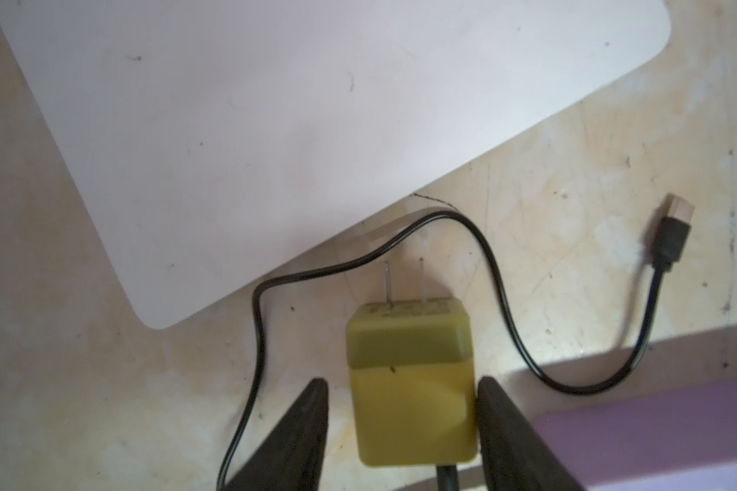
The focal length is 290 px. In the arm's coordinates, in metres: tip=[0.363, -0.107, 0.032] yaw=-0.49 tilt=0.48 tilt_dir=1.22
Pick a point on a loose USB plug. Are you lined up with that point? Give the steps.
Loose USB plug: pixel (674, 227)
Where the gripper would land: (398, 393)
Offset right in the image ≈ 0.099 m
Offset up in the image ≈ 0.050 m
Image right, in the arm's axes = (cos(yaw), sin(yaw)) = (cos(-0.49), sin(-0.49)) = (0.882, -0.471)
Image up, in the arm's axes = (-sin(yaw), cos(yaw)) = (0.471, 0.882)
Move = offset right * image right + offset up * image up = 0.099 * (0.882, -0.471) + 0.050 * (0.471, 0.882) = (0.111, -0.003) m
Goal = tip + move = (0.363, -0.107) + (0.111, -0.003) = (0.474, -0.110) m
Length of the move = sqrt(0.111^2 + (-0.003)^2) = 0.111 m
Lined up (within 0.02 m)? 0.111 >= 0.02, so no
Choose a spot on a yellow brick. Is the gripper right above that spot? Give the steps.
Yellow brick: pixel (411, 376)
Where the gripper would land: (398, 393)
Offset right in the image ≈ 0.005 m
Offset up in the image ≈ 0.008 m
Image right, in the arm's axes = (cos(yaw), sin(yaw)) = (cos(-0.49), sin(-0.49)) = (0.882, -0.471)
Image up, in the arm's axes = (-sin(yaw), cos(yaw)) = (0.471, 0.882)
Move = offset right * image right + offset up * image up = 0.005 * (0.882, -0.471) + 0.008 * (0.471, 0.882) = (0.008, 0.005) m
Goal = tip + move = (0.363, -0.107) + (0.008, 0.005) = (0.371, -0.102) m
Length of the move = sqrt(0.008^2 + 0.005^2) = 0.009 m
Lined up (within 0.02 m)? 0.009 < 0.02, so yes
